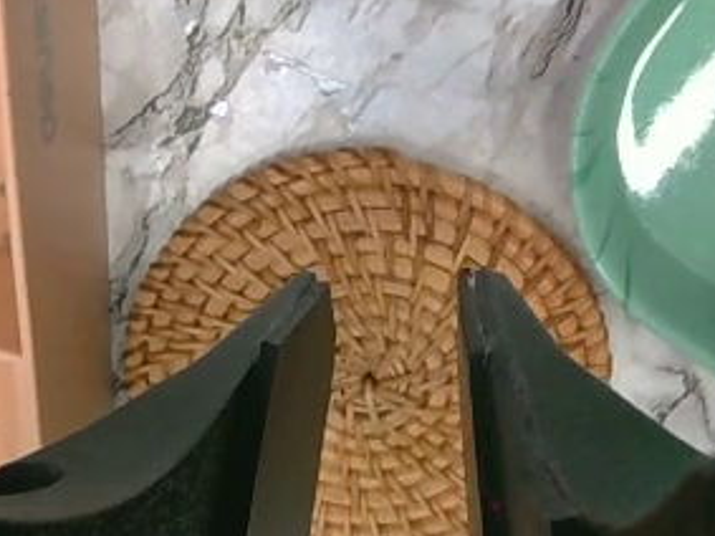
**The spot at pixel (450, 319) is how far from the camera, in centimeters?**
21.4 cm

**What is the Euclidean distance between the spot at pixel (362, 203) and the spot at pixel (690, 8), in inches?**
3.0 in

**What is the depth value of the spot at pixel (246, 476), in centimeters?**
8.8 cm

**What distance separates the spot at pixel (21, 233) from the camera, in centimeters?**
17.5 cm

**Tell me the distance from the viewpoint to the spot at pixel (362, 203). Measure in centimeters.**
20.5 cm

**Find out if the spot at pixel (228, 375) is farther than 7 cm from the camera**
yes

